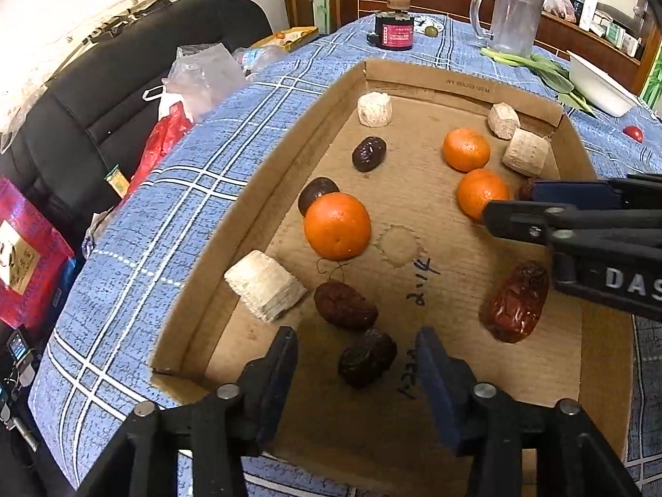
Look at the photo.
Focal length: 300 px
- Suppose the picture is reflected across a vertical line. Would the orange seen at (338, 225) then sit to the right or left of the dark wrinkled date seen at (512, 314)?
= right
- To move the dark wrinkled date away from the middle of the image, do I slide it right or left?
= right
